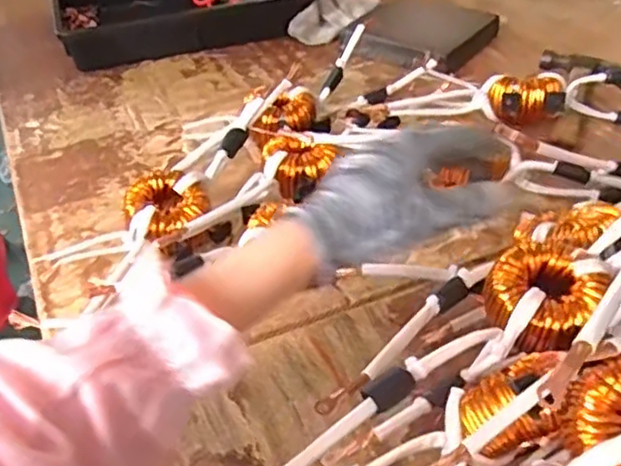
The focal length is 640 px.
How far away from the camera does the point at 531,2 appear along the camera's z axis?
101.3 cm

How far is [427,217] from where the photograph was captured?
359 millimetres

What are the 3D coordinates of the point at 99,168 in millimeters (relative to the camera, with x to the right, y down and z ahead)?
(-230, -71, 688)

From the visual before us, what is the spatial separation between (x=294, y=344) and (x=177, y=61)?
1.695ft

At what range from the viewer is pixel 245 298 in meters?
0.35

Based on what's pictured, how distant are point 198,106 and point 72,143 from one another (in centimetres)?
15.8

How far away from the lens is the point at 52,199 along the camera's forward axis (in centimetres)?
64.7

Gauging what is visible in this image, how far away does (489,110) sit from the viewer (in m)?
0.71

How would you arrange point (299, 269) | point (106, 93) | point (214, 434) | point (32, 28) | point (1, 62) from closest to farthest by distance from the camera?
1. point (299, 269)
2. point (214, 434)
3. point (106, 93)
4. point (1, 62)
5. point (32, 28)

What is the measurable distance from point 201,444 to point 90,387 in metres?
0.17

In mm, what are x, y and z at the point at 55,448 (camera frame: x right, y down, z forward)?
(-118, 100, 288)

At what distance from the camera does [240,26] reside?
896 mm

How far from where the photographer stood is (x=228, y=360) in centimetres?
32.5

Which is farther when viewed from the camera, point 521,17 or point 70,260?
point 521,17

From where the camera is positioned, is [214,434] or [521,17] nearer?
[214,434]

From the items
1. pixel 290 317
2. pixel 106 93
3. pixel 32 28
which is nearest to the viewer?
pixel 290 317

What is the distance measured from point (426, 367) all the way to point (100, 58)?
650 mm

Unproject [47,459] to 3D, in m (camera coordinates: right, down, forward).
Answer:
(-0.116, 0.100, 0.274)

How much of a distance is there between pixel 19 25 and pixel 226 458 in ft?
2.93

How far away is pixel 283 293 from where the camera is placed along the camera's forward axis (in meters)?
0.36

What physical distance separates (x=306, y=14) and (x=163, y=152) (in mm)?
330

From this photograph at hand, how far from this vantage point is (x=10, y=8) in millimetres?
1045

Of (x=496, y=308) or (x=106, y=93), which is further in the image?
(x=106, y=93)
